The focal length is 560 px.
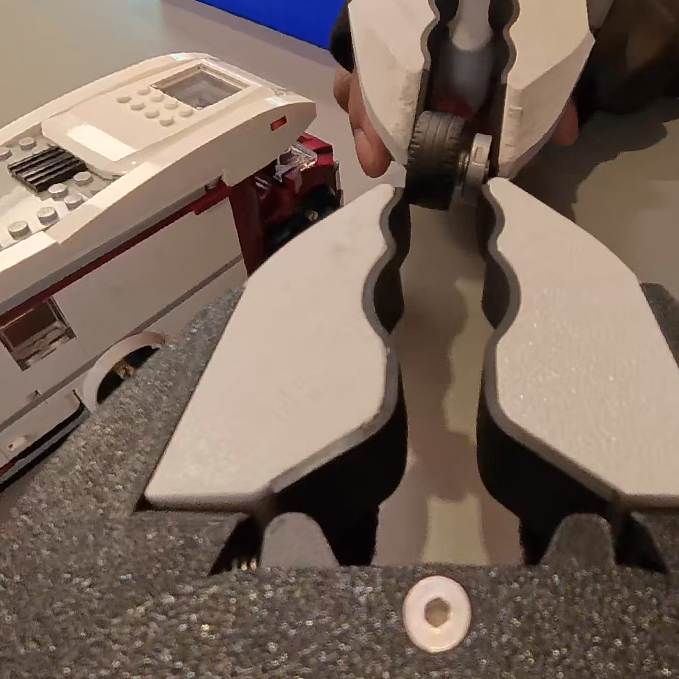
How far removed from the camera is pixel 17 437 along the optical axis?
0.675ft

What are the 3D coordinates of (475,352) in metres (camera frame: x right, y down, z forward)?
(0.058, 0.005, 0.229)

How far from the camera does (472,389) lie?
219 mm

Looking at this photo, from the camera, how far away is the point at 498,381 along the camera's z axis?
0.076 metres

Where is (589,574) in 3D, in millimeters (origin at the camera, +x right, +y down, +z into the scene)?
(24, 22, 54)

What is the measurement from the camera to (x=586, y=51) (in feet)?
0.444

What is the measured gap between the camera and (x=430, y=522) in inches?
7.55

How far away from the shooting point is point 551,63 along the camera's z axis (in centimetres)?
13.0

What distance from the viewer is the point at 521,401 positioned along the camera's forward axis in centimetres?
7.4

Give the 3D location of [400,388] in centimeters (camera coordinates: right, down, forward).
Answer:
(1.0, 0.6, 8.0)

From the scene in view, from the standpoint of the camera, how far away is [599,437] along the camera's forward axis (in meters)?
0.068

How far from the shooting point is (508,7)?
0.488 ft
